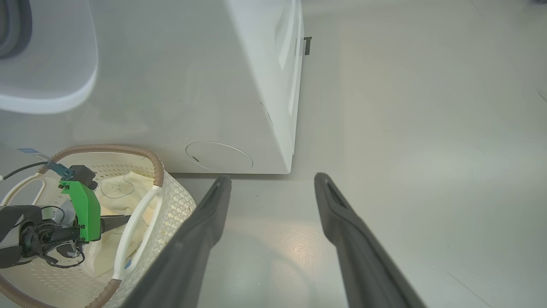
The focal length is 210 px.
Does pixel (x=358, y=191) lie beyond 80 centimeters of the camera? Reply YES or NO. NO
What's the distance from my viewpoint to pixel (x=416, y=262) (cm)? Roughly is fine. It's about 30 centimeters away.
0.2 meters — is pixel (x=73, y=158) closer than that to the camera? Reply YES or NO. NO
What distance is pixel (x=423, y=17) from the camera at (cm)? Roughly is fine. Approximately 56 centimeters.
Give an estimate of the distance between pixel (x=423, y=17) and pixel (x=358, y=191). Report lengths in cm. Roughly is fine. approx 56 centimeters
